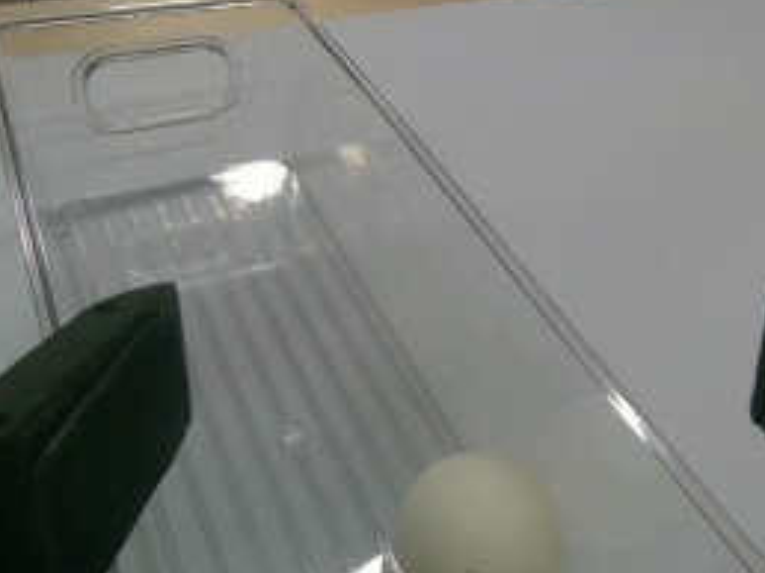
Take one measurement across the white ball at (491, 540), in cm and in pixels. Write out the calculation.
True size ≈ 4.0 cm
Opposite edges: (395, 540), (561, 540)
Size in the image = 561 - 395 = 166 px
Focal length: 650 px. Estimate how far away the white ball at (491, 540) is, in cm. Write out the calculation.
Depth = focal length × true size / size in the image = 650 × 4.0 / 166 = 15.7 cm
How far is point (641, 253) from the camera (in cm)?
26.9
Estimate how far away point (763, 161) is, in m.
0.33
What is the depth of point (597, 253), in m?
0.27
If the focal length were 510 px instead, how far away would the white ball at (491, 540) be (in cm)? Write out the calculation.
Depth = focal length × true size / size in the image = 510 × 4.0 / 166 = 12.3 cm
